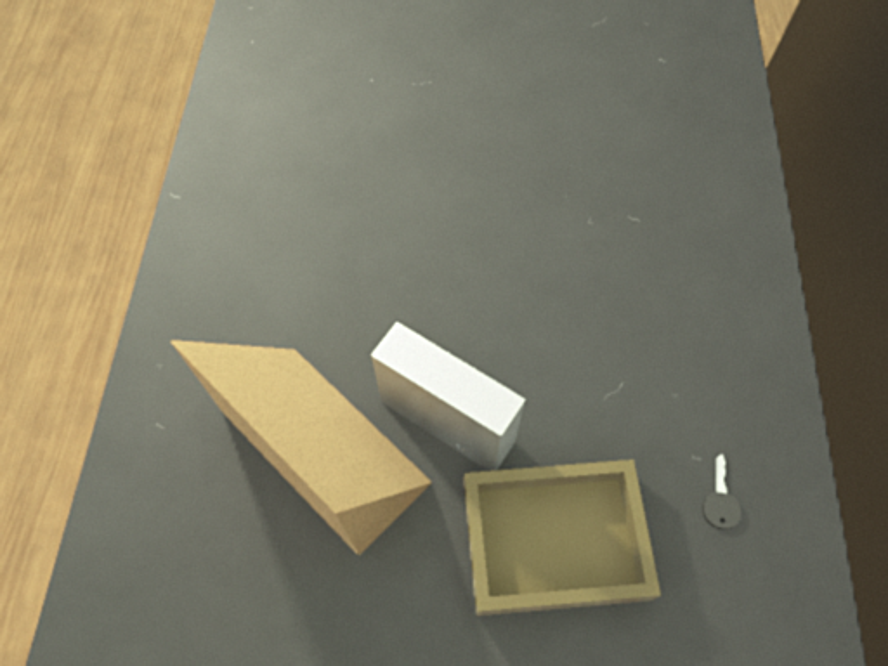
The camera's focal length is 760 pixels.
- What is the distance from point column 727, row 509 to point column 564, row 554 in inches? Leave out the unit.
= 4.6
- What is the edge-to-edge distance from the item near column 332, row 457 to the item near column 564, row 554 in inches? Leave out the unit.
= 0.9
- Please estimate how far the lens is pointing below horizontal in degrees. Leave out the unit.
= 63
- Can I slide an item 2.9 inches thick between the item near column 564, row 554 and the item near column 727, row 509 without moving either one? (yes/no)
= No.
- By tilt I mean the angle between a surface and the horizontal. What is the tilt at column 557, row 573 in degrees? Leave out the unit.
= 0
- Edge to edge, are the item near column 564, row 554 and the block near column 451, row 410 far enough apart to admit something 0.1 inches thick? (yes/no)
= Yes.
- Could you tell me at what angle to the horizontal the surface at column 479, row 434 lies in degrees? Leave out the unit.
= 90
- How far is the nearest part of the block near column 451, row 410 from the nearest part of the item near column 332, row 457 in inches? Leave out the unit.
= 0.7
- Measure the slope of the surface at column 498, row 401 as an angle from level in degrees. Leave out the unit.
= 0
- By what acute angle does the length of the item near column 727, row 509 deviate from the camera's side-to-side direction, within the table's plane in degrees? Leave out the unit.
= 90
